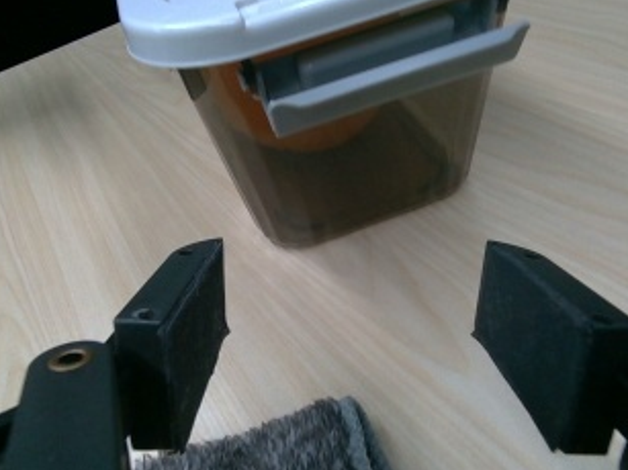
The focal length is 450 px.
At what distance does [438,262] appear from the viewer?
225 millimetres

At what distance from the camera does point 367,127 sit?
0.637 ft

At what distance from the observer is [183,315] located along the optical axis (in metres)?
0.075

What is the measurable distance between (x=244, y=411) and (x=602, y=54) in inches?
13.66

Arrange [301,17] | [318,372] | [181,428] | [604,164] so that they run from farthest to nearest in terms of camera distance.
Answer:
[604,164]
[318,372]
[301,17]
[181,428]

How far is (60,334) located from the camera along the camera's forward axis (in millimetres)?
234

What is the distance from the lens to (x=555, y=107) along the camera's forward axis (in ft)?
0.961

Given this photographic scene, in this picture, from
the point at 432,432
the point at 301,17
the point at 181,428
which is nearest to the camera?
the point at 181,428

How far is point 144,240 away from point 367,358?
0.159 metres

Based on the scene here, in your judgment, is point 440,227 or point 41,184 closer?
point 440,227

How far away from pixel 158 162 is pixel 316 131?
18.3cm

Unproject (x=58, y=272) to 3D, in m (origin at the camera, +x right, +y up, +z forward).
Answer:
(-0.155, -0.023, 0.265)

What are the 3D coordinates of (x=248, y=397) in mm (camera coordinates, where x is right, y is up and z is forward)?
(-29, -71, 193)

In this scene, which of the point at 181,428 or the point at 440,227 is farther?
the point at 440,227

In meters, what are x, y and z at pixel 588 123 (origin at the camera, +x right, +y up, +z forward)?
(0.170, 0.069, 0.277)

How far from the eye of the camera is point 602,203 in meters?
0.232

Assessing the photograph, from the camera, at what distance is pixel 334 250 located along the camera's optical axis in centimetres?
24.2

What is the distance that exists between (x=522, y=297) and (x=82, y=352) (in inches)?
3.01

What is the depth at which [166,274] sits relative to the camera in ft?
0.275

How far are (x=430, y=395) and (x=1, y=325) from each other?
233 millimetres

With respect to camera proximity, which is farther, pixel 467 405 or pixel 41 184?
pixel 41 184

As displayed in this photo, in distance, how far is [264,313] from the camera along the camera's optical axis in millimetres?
221

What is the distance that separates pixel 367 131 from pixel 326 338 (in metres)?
0.096
